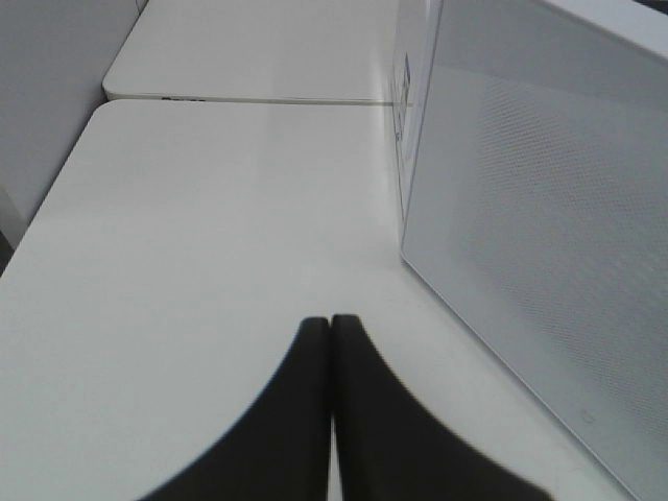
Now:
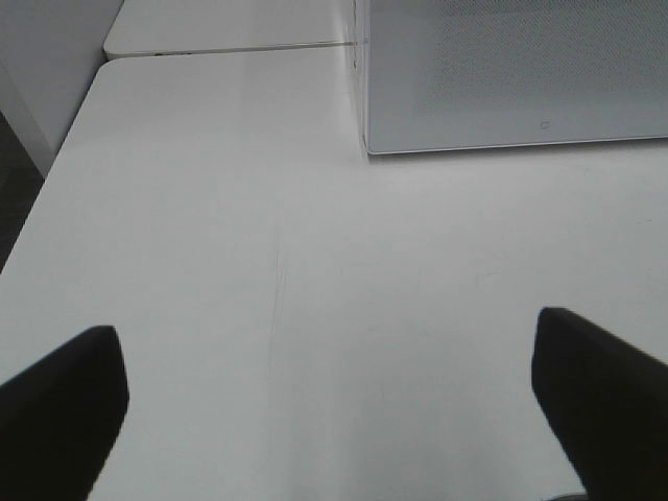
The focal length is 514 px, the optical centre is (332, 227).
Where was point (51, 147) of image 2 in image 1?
[23, 216]
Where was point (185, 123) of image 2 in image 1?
[188, 195]
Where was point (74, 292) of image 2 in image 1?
[20, 442]
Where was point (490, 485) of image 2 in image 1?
out of view
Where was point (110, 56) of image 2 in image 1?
[109, 96]
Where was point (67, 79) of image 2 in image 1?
[52, 128]
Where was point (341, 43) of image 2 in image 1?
[380, 102]
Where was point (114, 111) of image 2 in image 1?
[105, 169]
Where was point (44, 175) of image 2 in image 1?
[13, 247]
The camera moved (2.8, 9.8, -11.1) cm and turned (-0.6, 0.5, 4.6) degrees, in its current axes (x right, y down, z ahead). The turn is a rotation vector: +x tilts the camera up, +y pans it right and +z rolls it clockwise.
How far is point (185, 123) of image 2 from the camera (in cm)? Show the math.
Match in image 1: (188, 195)
Lens distortion: small
With the camera's turn undone = (188, 195) rotated by (0.6, -0.5, -4.6) degrees = (181, 201)
Shift in y = 201 - 123 = 78 px
Pixels from centre = 201 - 227 = -26 px
Depth = (focal length × move down - pixels from centre × move ahead) / shift = (514 × 9.8 - (-26) × (-11.1)) / 78 = (5037.2 - 288.6) / 78 = 4748.6 / 78 = 60.9 cm
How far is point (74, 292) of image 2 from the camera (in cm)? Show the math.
Match in image 1: (20, 442)
Lens distortion: small
With the camera's turn undone = (20, 442) rotated by (0.6, -0.5, -4.6) degrees = (33, 461)
Shift in y = 461 - 292 = 169 px
Pixels from centre = 461 - 227 = 234 px
Depth = (focal length × move down - pixels from centre × move ahead) / shift = (514 × 9.8 - 234 × (-11.1)) / 169 = (5037.2 - (-2597.4)) / 169 = 7634.6 / 169 = 45.2 cm
